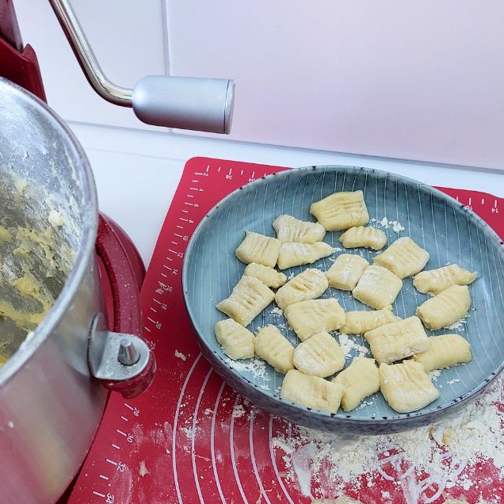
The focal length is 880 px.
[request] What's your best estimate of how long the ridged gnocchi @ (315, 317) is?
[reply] 3.6 centimeters
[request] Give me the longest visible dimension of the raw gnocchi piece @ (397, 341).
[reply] 3.3 centimeters
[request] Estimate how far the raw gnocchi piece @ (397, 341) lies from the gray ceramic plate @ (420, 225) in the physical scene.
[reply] 10.8 centimeters
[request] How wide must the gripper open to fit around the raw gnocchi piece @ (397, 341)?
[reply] 2.2 centimeters
